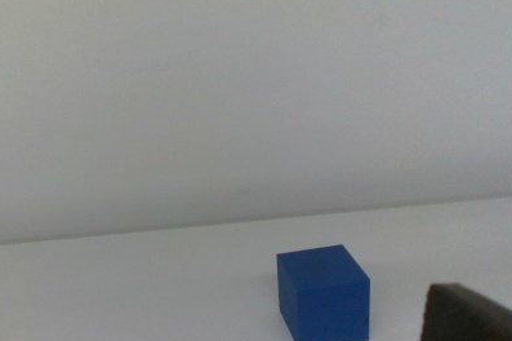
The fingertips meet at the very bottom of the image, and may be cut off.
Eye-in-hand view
Please estimate the fingertips' distance from the blue cube at pixel (321, 296). Tell me briefly.
11 inches away.
